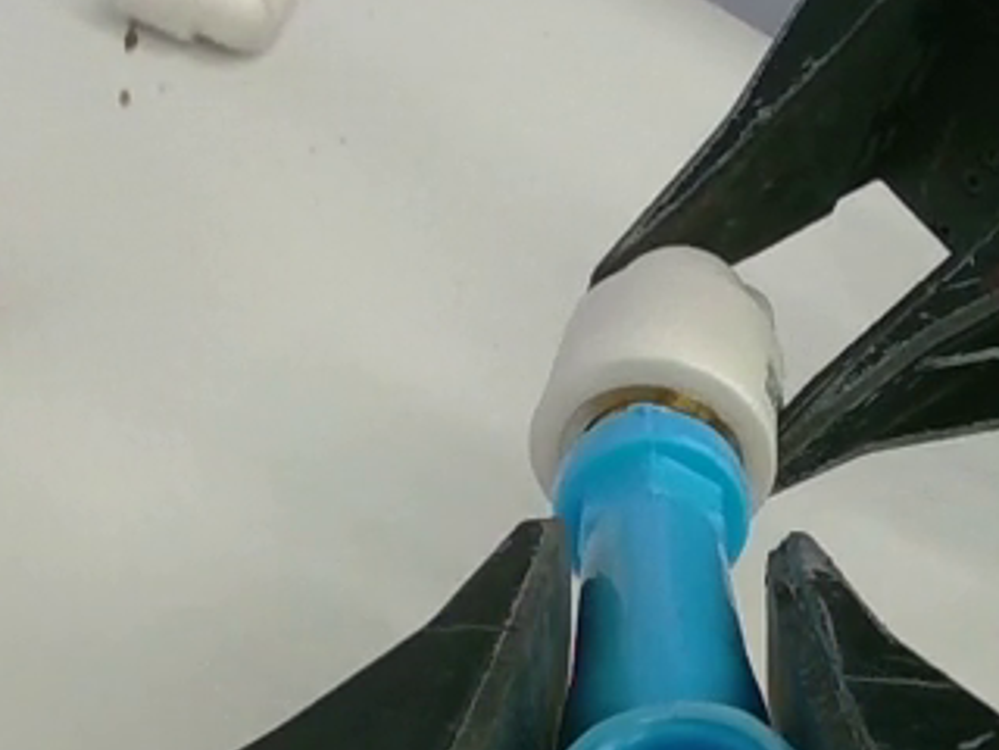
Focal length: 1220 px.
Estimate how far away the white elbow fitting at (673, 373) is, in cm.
18.8
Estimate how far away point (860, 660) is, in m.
0.101
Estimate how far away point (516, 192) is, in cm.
51.9
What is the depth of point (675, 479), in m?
0.156
